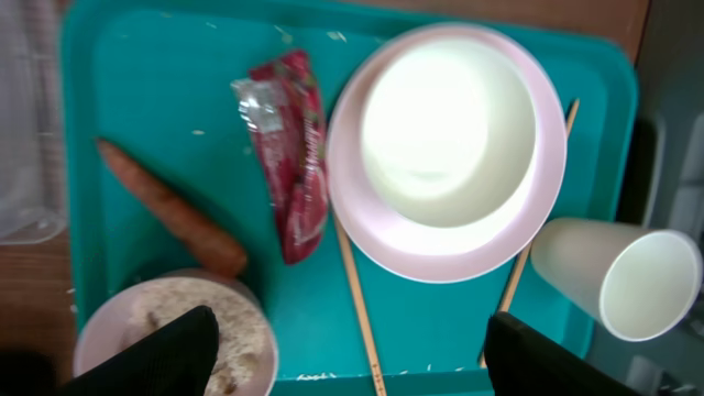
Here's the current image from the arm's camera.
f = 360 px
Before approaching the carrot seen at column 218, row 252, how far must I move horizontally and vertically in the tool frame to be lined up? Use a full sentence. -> Aligning the claw with the carrot seen at column 218, row 252 in the end effector's frame takes 0.089 meters left and 0.064 meters down.
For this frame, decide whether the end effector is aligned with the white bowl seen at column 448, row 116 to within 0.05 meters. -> No
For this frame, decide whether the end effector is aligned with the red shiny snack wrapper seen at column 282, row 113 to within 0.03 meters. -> No
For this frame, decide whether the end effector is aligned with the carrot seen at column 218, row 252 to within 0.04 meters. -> No
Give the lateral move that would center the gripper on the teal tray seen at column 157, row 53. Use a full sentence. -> The left/right displacement of the teal tray seen at column 157, row 53 relative to the tool tip is 0.128 meters left.
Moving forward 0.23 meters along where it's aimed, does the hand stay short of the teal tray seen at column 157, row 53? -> No
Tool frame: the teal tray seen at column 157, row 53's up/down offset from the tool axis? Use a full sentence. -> In tool coordinates, the vertical delta from the gripper's pointing axis to the teal tray seen at column 157, row 53 is 0.056 meters up.
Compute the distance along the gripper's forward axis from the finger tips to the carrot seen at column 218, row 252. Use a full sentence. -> Along where the gripper points, the separation between its tips and the carrot seen at column 218, row 252 is 0.126 meters.
